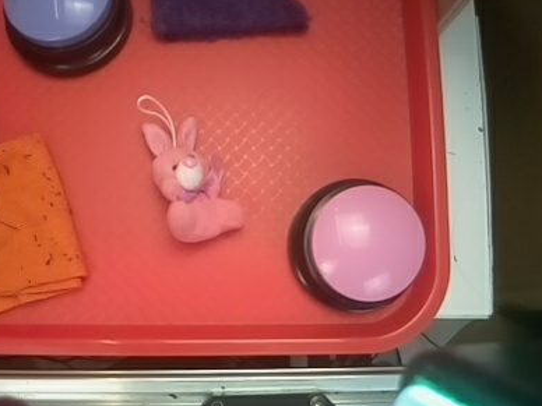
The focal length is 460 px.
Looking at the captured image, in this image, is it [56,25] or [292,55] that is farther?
[292,55]

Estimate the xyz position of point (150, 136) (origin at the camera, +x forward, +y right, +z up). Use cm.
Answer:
(28.8, -7.5, 4.2)

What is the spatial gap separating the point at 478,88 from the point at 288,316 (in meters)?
0.21

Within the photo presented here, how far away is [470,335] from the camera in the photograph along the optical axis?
305 mm

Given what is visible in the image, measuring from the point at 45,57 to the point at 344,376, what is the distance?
0.897 feet

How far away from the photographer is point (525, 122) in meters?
0.33

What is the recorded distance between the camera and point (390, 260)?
0.28m

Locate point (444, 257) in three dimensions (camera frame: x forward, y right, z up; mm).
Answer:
(299, 111, -34)

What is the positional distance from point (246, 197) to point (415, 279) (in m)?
0.12

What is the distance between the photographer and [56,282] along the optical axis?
269 mm

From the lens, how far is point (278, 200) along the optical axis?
0.30 m

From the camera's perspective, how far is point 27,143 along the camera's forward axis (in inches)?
10.93

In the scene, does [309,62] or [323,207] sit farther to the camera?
[309,62]

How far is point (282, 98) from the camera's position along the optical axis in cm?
31.4

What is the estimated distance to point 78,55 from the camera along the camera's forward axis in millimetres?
287

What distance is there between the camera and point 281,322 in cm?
29.0

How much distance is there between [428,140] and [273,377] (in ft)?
0.60

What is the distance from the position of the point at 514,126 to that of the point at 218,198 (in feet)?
0.69

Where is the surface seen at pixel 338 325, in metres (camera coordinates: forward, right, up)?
(0.293, 0.044, -0.078)

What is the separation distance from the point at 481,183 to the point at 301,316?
0.15 metres
